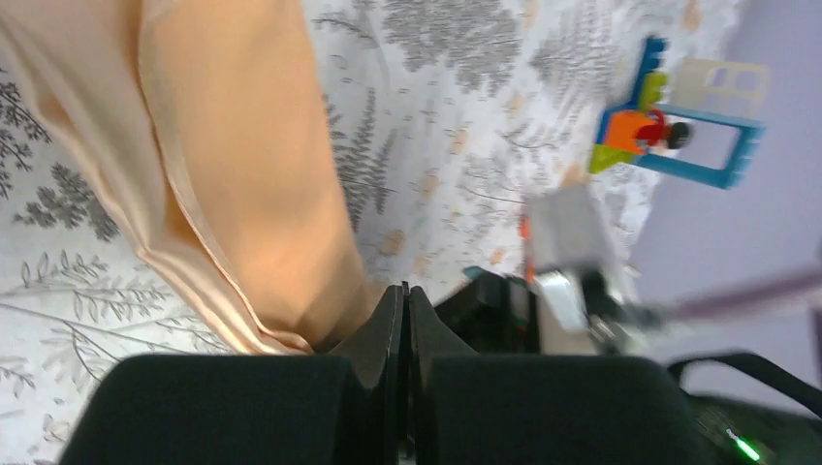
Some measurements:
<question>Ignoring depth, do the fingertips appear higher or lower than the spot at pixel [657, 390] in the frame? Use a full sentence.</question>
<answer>The fingertips are higher in the frame.</answer>
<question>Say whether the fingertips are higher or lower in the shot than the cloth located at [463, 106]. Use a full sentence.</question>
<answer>The fingertips are lower in the shot.</answer>
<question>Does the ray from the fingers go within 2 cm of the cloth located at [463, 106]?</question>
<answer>Nope.</answer>
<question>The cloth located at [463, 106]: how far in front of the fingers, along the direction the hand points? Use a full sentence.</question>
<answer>The fingertips would draw even with the cloth located at [463, 106] after a forward move of 14.7 cm.</answer>
